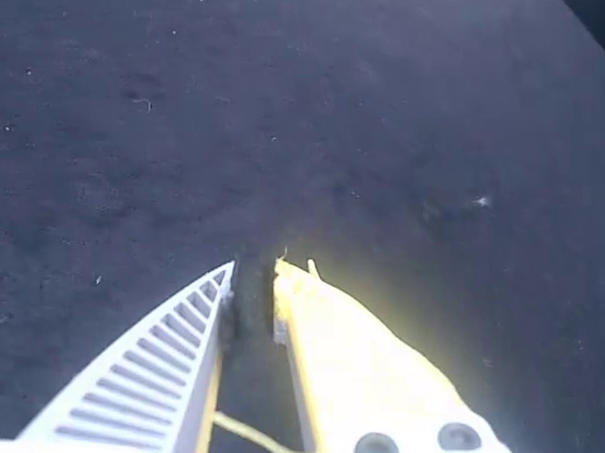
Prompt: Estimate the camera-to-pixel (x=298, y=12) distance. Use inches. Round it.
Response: 11 in

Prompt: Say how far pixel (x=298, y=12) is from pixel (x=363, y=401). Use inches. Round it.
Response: 10 in

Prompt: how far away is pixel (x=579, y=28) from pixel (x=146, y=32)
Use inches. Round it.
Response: 13 in

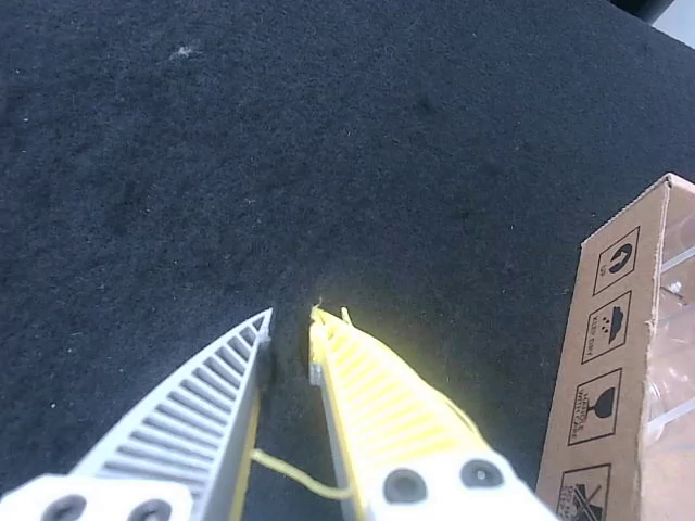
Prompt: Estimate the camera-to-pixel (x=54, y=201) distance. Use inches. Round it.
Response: 7 in

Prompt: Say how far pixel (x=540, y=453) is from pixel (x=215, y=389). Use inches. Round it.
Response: 5 in

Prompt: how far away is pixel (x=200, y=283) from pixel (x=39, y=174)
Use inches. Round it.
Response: 3 in

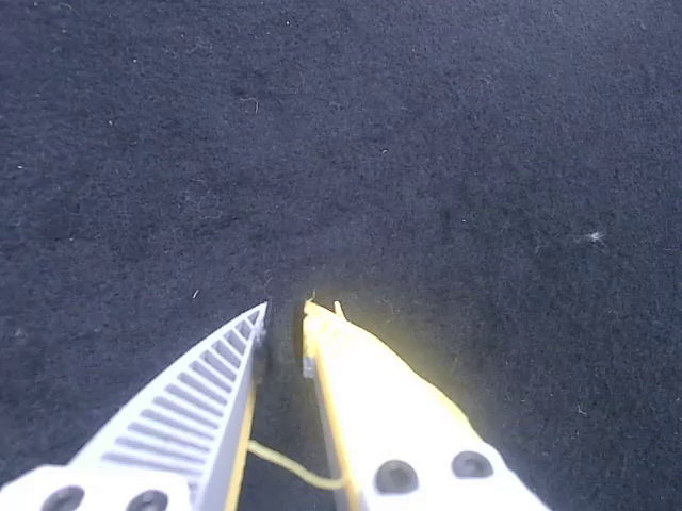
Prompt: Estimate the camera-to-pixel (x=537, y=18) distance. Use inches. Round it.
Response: 11 in

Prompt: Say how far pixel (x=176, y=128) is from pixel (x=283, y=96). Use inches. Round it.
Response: 2 in

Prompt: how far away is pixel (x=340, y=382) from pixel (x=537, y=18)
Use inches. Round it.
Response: 10 in

